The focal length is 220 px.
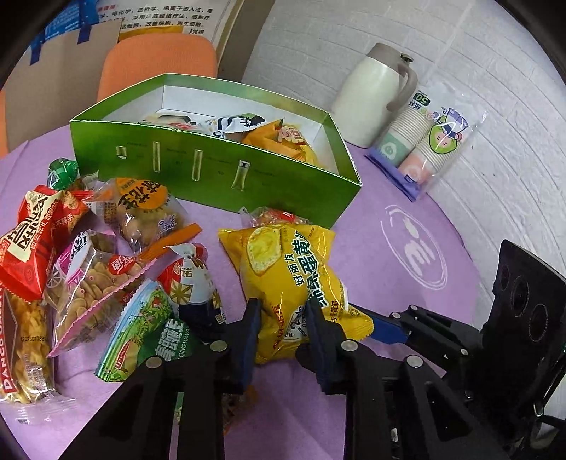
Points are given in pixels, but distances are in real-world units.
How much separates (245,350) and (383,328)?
103 millimetres

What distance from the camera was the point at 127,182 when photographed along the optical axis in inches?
4.49

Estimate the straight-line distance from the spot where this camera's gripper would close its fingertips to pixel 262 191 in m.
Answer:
0.091

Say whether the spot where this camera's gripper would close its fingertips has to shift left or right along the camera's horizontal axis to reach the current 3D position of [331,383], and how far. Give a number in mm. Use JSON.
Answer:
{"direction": "right", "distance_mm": 17}

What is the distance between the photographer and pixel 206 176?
0.517ft

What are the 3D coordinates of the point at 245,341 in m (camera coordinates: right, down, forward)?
(-0.016, 0.038, 0.082)

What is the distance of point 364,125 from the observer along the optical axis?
392mm

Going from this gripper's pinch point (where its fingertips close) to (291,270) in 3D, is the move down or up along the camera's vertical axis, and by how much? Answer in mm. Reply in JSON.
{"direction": "up", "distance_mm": 23}

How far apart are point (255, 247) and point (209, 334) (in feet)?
0.188

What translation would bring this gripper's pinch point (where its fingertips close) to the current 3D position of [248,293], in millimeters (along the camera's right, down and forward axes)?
(-21, -8, -4)

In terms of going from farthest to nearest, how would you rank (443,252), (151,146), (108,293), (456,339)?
(443,252) > (151,146) > (456,339) > (108,293)

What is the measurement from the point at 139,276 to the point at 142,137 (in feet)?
0.358

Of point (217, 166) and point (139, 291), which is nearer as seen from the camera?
point (139, 291)

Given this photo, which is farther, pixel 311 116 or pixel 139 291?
pixel 311 116

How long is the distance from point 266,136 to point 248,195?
0.216ft

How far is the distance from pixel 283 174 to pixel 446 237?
37.8 cm

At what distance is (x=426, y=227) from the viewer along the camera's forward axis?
1.079 ft

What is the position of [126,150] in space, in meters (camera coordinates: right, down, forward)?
(-0.129, -0.081, 0.131)

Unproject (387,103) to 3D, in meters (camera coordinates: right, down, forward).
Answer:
(0.216, -0.302, 0.340)

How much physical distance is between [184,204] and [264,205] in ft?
0.235

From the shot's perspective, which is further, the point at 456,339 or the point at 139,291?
the point at 456,339

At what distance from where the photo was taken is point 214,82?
0.245m

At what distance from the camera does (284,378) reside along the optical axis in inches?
4.84

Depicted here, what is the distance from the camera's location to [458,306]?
0.242 metres

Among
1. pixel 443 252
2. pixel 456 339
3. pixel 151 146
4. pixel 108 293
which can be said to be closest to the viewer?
pixel 108 293

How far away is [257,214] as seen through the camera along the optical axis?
0.189 m

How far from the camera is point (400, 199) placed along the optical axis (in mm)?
351
